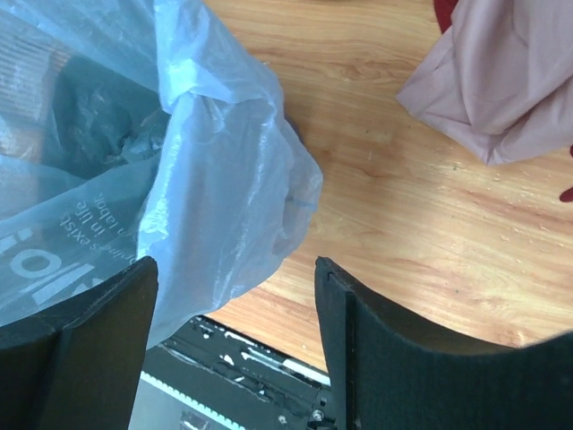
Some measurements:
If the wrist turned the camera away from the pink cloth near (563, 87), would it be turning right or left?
left

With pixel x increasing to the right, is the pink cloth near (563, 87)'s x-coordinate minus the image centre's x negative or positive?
positive

